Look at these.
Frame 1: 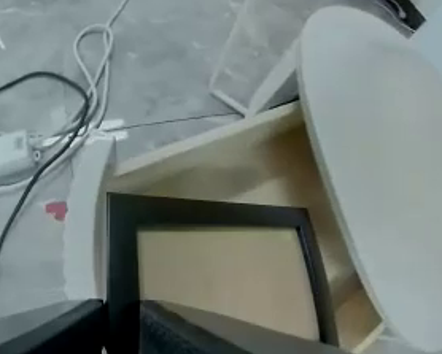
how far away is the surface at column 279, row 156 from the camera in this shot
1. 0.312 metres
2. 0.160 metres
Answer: 1
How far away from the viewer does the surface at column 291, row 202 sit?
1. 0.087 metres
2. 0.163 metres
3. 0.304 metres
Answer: 3
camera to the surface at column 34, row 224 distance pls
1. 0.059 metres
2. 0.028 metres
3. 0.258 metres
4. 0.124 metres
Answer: 3
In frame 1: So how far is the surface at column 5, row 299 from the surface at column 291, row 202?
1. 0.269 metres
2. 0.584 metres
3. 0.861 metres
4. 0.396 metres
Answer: 4
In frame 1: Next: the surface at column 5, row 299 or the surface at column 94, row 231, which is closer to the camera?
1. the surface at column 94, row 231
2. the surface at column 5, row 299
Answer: 1
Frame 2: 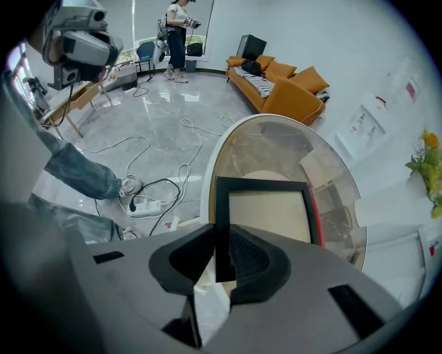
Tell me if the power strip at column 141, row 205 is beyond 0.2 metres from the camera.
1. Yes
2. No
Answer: 1
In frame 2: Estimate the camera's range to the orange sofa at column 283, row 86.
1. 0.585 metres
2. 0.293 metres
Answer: 1
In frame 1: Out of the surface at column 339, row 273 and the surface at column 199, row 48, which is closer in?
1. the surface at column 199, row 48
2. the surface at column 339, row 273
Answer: 2
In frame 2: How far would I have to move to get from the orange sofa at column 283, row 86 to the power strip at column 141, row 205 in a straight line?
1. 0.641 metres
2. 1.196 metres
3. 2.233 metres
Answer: 2
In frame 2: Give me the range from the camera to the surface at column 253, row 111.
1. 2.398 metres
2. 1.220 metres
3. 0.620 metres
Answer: 2
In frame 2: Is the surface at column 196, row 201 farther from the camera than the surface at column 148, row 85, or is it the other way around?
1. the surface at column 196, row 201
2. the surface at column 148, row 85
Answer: 2
